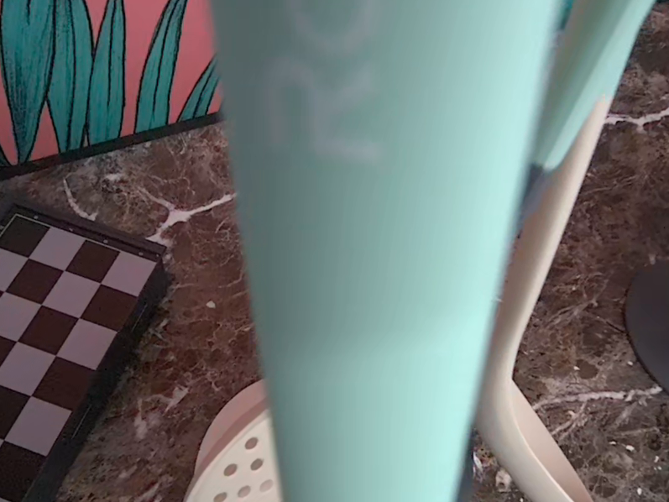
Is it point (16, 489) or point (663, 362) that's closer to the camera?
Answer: point (16, 489)
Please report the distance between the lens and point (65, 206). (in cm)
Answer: 47 cm
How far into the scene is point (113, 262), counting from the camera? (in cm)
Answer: 41 cm
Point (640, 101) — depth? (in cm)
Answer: 61 cm
